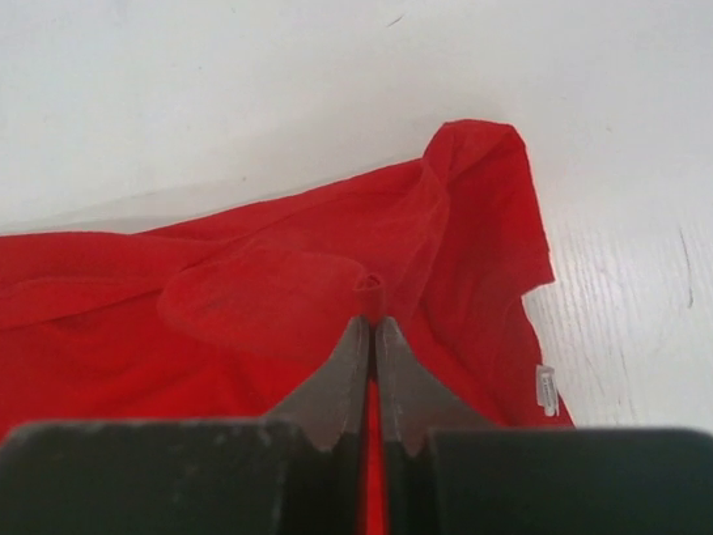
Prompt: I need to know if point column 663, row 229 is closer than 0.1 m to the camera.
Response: no

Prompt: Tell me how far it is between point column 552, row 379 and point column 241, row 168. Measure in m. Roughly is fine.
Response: 0.29 m

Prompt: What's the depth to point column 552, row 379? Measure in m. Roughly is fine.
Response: 0.31 m

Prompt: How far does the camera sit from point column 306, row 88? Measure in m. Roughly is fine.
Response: 0.41 m

